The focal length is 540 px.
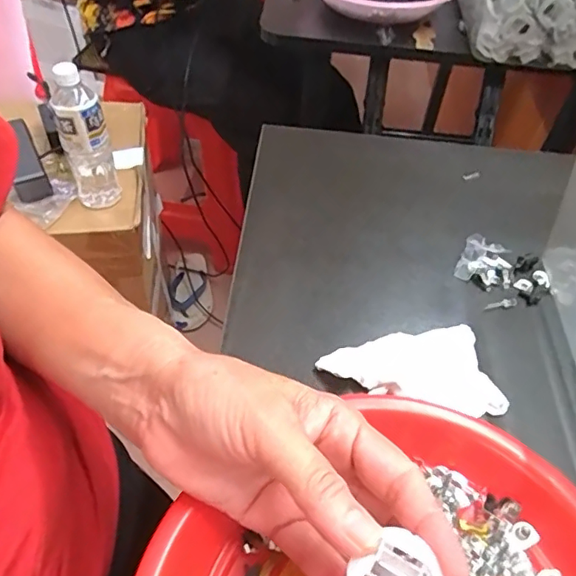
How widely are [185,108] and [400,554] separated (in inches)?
35.46

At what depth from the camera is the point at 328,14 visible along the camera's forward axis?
0.663 m

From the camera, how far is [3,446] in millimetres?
292

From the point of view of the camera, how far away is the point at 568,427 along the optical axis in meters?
0.326

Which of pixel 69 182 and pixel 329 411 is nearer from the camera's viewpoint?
pixel 329 411

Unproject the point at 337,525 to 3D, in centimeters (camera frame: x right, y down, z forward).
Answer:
(1.8, 8.6, 19.4)

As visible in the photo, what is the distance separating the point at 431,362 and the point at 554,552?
11.7 cm

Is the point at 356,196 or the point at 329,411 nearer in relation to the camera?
the point at 329,411

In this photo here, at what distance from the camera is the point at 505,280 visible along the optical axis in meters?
0.394

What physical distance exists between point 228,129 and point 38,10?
0.715m

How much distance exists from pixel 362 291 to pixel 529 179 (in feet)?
0.652

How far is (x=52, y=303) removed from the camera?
0.993ft

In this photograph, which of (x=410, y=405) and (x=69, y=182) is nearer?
(x=410, y=405)

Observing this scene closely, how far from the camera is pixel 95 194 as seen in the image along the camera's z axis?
2.667 feet

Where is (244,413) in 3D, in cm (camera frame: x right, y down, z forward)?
(-1.7, 5.0, 21.1)

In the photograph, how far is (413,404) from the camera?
303 mm

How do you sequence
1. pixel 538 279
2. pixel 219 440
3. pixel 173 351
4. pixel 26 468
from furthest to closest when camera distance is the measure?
pixel 538 279 → pixel 26 468 → pixel 173 351 → pixel 219 440

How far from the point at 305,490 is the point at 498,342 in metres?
0.215

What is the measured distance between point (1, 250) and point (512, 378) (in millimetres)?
329

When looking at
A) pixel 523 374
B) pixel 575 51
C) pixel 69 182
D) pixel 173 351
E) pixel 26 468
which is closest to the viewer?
pixel 173 351

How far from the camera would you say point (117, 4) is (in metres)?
0.965

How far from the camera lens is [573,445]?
319mm

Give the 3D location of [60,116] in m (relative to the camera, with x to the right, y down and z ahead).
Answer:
(-0.292, -0.220, 0.686)
